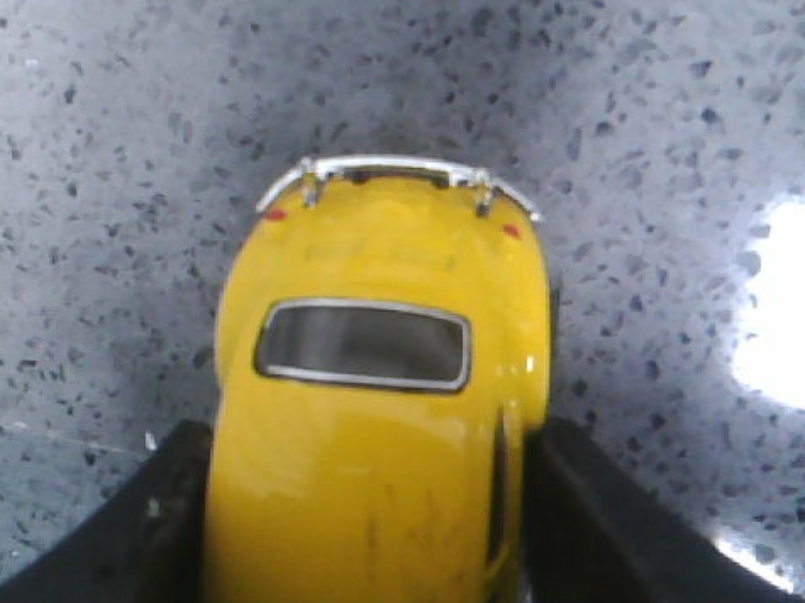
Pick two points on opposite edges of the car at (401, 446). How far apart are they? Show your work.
Real size ≈ 3.6 cm
Edges: (216, 436), (523, 454)
Apparent size = √((523 − 216)² + (454 − 436)²) = 308 px
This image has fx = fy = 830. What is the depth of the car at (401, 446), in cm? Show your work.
Distance from the camera = focal length × real size / apparent size = 830 × 3.6 / 308 = 9.7 cm
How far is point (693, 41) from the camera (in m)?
0.114
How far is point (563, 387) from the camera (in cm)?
12.5
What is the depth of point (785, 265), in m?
0.115
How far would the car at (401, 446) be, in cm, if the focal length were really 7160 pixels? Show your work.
Distance from the camera = focal length × real size / apparent size = 7160 × 3.6 / 308 = 83.7 cm
